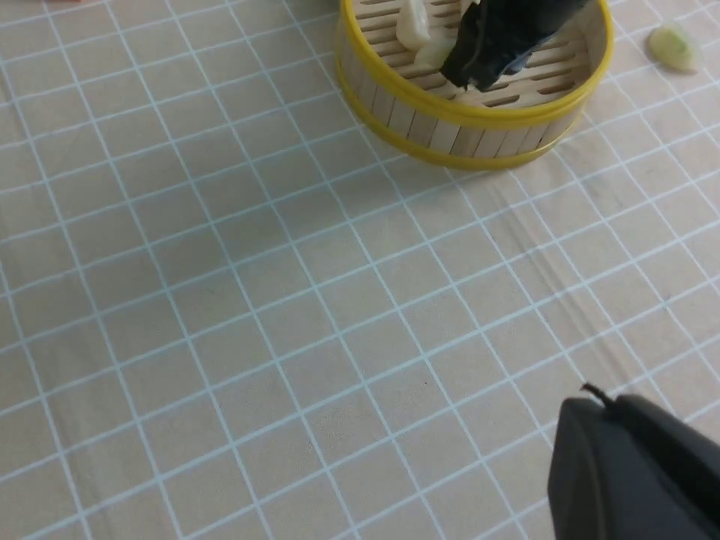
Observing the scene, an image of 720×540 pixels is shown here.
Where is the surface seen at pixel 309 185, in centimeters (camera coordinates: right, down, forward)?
(-4.0, -6.6, 52.8)

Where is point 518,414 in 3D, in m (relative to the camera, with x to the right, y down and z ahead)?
(0.108, 0.099, 0.467)

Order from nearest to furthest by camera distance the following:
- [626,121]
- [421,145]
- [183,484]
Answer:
1. [183,484]
2. [421,145]
3. [626,121]

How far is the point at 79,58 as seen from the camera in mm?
552

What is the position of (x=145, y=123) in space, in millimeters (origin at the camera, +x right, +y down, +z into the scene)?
(-169, -116, 534)

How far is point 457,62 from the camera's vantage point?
1.686ft

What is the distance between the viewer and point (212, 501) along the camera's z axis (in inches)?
16.29

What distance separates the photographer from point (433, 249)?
517 millimetres

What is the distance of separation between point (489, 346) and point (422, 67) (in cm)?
23.4

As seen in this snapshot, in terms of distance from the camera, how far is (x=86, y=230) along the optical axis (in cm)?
48.4

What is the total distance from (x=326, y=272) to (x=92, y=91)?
242 millimetres

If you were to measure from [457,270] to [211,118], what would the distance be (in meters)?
0.230

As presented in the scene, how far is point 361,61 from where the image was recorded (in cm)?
52.3

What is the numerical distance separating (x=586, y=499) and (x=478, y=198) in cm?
45.9

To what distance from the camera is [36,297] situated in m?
0.457

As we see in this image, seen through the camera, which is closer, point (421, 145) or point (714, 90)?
point (421, 145)

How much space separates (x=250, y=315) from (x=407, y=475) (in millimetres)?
152

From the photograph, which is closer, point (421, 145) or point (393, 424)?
point (393, 424)

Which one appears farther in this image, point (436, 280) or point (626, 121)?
point (626, 121)

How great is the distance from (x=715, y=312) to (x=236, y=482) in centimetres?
37.6

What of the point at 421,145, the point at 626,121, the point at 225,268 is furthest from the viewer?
the point at 626,121

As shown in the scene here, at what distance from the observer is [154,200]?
0.503 metres

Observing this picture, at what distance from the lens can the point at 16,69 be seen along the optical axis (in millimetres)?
539
